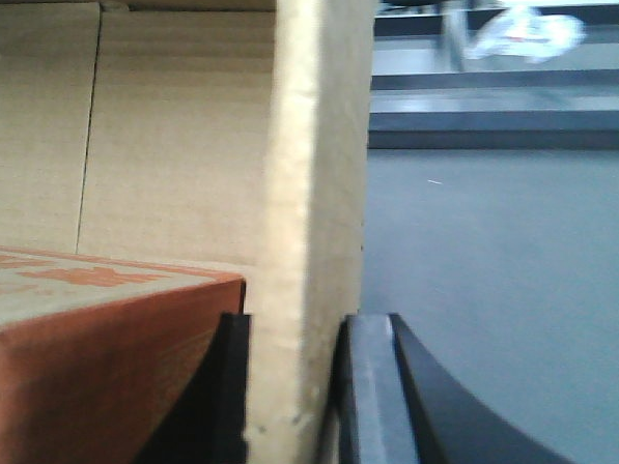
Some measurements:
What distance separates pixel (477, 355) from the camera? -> 59.9 cm
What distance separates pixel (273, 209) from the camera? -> 7.8 cm
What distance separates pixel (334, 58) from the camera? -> 9.4 cm
